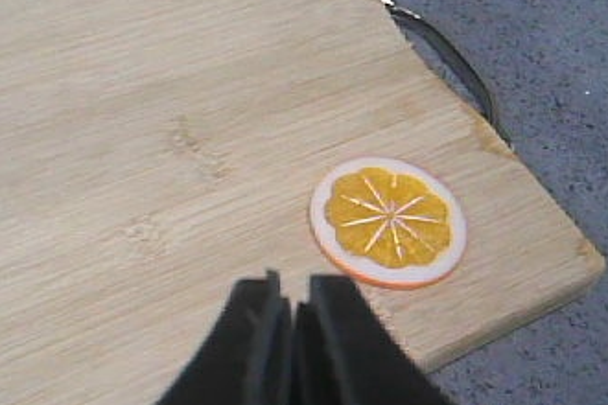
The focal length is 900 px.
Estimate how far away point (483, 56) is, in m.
0.421
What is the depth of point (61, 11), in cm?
38.6
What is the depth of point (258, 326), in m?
0.106
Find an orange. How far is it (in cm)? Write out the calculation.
Pixel: (387, 221)
Opposite edges: (312, 222), (465, 222)
Span in pixels = 465 - 312 = 153 px
True span ≈ 5.7 cm
Distance = focal length * true span / span in pixels = 900 * 5.7 / 153 = 33.5 cm
